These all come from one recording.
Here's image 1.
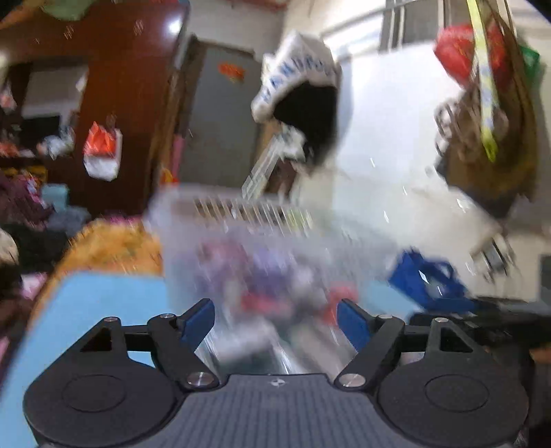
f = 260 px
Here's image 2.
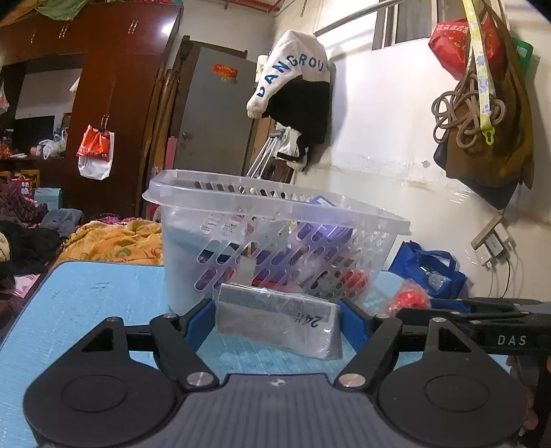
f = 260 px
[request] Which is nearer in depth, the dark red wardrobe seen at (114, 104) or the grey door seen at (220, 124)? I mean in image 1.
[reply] The dark red wardrobe
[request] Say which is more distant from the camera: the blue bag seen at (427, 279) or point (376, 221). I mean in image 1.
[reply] Point (376, 221)
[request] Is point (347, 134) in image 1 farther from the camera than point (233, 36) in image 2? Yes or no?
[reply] No
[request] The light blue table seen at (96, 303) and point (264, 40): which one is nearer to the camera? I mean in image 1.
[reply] The light blue table seen at (96, 303)
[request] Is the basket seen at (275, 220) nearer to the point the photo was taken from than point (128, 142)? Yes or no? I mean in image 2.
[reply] Yes
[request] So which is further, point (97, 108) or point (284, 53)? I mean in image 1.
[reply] Point (97, 108)
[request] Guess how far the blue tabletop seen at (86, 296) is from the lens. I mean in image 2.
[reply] 217 mm
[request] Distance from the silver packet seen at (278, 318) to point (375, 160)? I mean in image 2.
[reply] 1068 mm
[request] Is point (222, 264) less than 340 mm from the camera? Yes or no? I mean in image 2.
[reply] Yes
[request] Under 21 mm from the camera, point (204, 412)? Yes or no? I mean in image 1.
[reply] No
